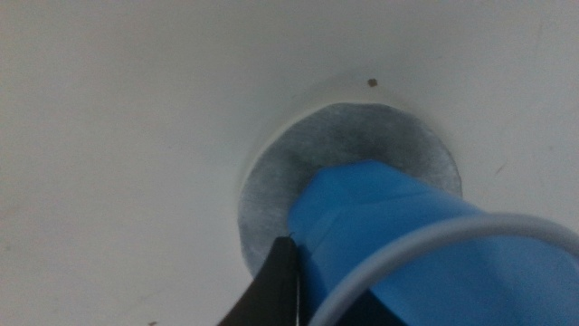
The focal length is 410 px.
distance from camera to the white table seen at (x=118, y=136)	14.2 cm
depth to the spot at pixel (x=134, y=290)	15.4 cm
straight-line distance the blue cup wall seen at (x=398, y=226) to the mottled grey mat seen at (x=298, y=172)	4.3 cm
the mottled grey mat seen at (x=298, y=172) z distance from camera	15.7 cm
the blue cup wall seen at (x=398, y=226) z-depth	15.5 cm
